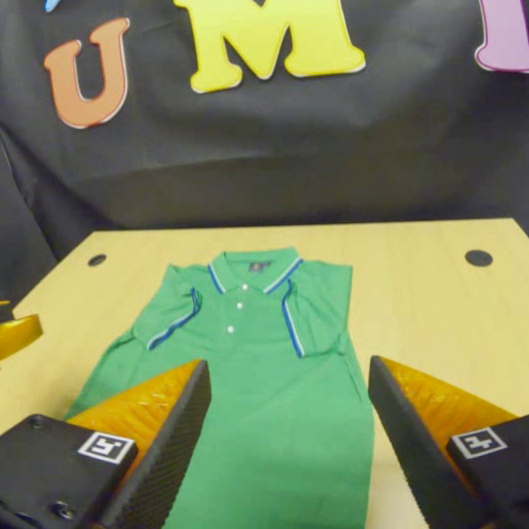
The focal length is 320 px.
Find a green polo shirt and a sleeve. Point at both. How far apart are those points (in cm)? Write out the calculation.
Green polo shirt: pixel (246, 313), depth ≈ 47.7 cm
Sleeve: pixel (318, 295), depth ≈ 48.7 cm
Offset in the image plane ≈ 11.4 cm
Depth offset = 48.7 - 47.7 = 1.0 cm
Total distance = √(offset in the image plane² + depth offset²) = √(11.4² + 1.0²) = 11.4 cm
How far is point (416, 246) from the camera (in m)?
0.575
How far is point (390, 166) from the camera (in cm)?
61.0
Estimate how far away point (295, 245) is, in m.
0.639
